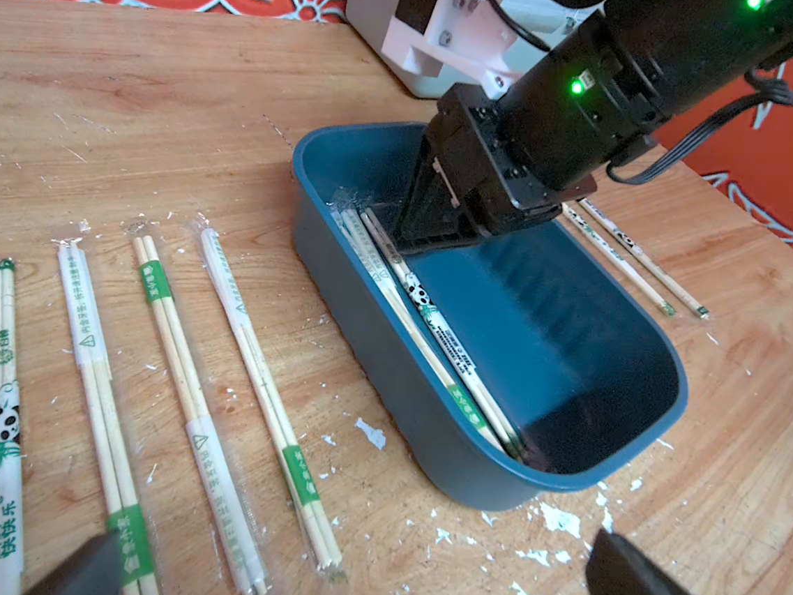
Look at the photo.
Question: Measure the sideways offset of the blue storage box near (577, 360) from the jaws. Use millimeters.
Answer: 152 mm to the right

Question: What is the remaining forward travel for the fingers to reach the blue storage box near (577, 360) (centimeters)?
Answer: 19.6 cm

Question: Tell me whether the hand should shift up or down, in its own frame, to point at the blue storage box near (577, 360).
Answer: down

